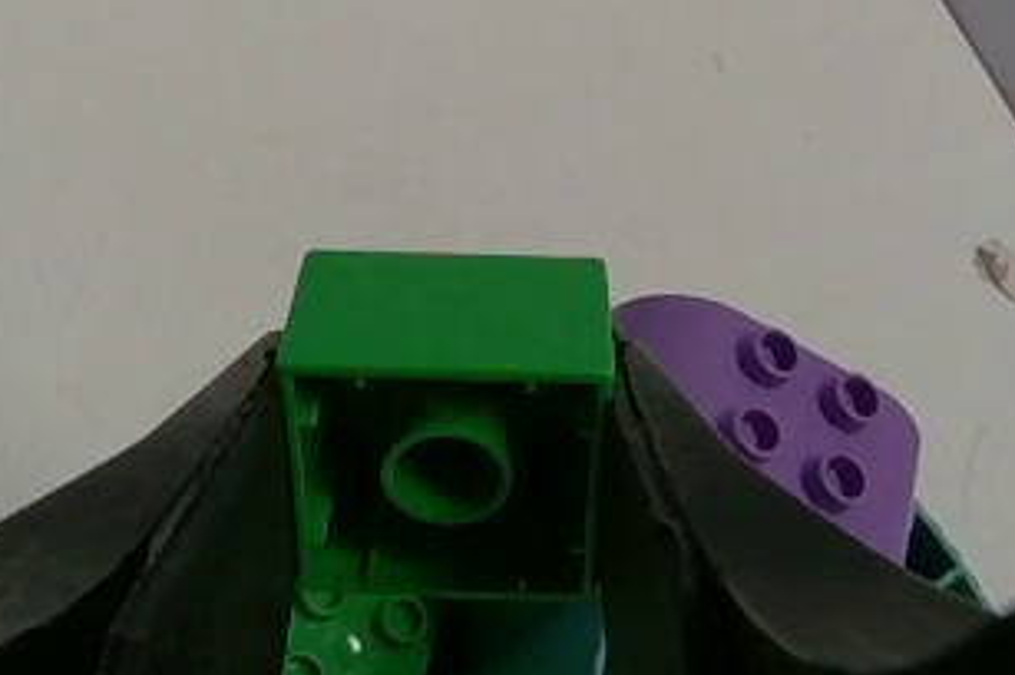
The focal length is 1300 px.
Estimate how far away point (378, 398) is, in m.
0.13
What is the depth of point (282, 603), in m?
0.13
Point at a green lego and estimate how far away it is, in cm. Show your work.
Location: (444, 378)
Opposite edges: (440, 594), (449, 257)
Size in the image = √((449 - 440)² + (594 - 257)²) = 337 px
True size ≈ 3.6 cm
Distance from the camera = focal length × true size / size in the image = 1300 × 3.6 / 337 = 13.9 cm
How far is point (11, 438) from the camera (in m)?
0.28
